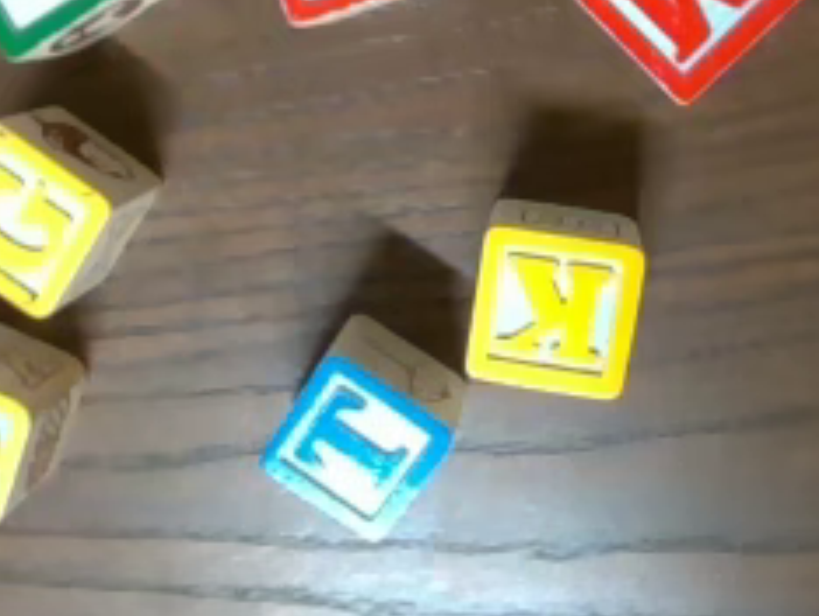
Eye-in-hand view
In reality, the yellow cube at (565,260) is 0.031 m wide.
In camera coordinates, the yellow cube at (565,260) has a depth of 0.211 m.
